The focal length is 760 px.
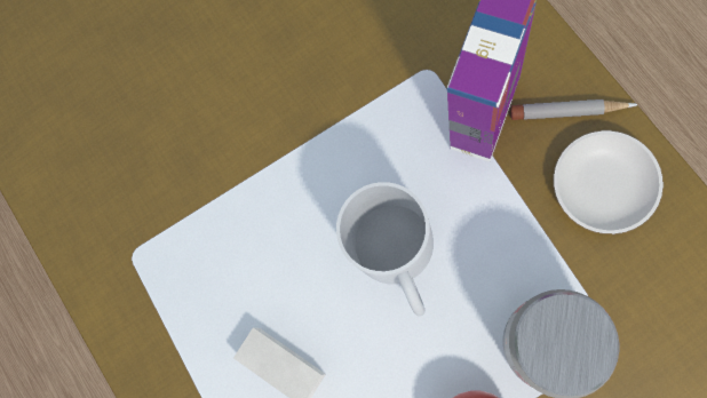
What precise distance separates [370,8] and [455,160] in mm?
182

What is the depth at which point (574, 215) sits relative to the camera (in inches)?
26.81

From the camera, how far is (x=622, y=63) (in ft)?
5.314

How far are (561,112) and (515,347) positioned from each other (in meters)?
0.244

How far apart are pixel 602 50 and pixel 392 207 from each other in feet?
3.589

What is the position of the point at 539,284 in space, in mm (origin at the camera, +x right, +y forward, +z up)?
(170, 690, -77)

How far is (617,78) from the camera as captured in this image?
5.300 feet

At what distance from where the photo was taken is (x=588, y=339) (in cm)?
56.6

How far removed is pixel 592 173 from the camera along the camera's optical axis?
69.9cm

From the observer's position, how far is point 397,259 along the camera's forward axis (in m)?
0.709

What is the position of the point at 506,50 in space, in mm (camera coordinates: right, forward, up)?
(112, 549, 108)

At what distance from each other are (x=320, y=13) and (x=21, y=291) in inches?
49.17

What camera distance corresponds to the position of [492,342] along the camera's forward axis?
0.687m

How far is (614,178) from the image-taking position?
695mm

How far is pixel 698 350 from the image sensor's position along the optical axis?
2.171ft

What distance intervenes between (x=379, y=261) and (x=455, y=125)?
0.508ft

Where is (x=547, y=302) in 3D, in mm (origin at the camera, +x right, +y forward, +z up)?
(147, 575, -78)

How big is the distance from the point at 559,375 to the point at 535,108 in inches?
10.24
